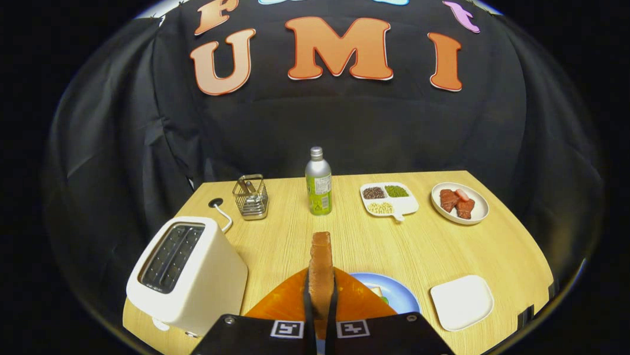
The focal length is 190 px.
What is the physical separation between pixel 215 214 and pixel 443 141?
874 mm

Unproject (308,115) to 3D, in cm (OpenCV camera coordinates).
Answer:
(-2.3, -25.3, 65.5)

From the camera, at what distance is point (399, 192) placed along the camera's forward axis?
1.812ft

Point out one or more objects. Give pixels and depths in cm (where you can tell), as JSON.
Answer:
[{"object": "wire basket", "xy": [250, 197]}, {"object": "green bottle", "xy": [318, 182], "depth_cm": 44.5}, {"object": "blue plate", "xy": [402, 295], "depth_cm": 25.1}, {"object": "white square tray", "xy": [462, 300], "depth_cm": 20.6}, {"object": "white toaster", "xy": [189, 275], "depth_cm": 16.2}, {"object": "wooden table", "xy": [286, 230], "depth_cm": 45.4}]

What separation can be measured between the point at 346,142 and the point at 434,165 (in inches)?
15.82

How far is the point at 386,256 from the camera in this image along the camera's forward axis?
0.360 m

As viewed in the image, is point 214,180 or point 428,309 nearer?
point 428,309

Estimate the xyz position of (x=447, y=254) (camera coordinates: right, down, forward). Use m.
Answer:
(0.302, 0.196, 0.333)

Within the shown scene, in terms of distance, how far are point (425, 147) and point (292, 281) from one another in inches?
29.83

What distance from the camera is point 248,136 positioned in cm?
72.9

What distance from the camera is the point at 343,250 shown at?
385 mm

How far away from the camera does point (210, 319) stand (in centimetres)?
15.5

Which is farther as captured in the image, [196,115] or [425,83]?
[196,115]

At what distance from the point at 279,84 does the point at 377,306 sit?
0.704 meters

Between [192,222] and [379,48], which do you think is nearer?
[192,222]

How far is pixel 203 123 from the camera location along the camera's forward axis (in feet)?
2.378

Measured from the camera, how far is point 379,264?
0.344m

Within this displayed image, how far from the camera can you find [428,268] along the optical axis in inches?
12.20
